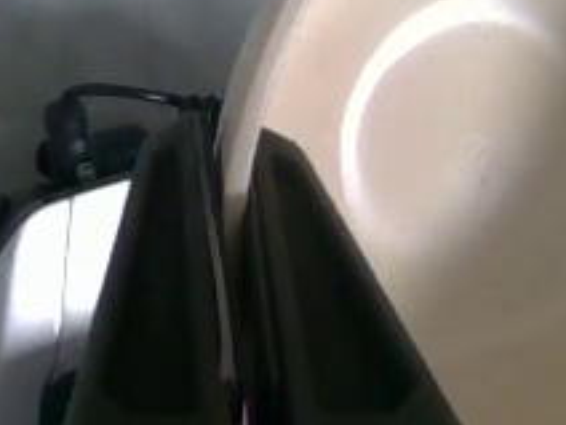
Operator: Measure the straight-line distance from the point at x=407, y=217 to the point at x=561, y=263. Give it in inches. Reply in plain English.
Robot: As the crow flies, the point at x=407, y=217 to the point at x=561, y=263 is 1.3 in.
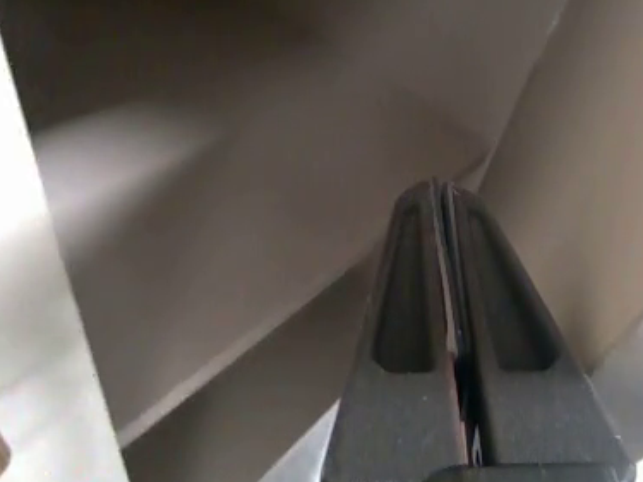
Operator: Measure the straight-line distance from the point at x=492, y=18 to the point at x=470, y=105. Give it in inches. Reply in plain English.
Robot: As the crow flies, the point at x=492, y=18 to the point at x=470, y=105 is 3.1 in.
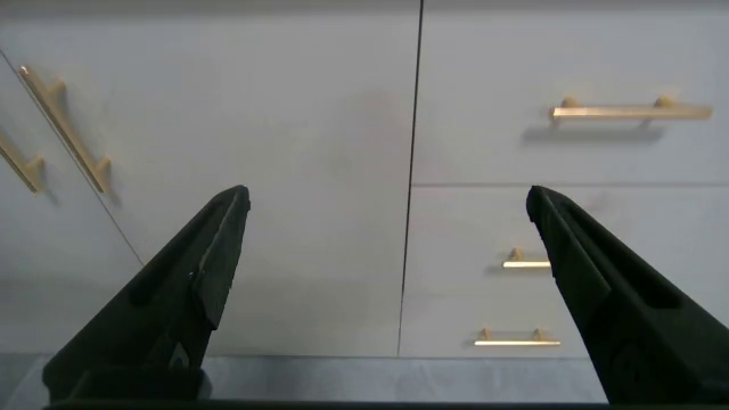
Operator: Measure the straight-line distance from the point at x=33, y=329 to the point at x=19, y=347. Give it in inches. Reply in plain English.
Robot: As the crow flies, the point at x=33, y=329 to the point at x=19, y=347 is 4.9 in.
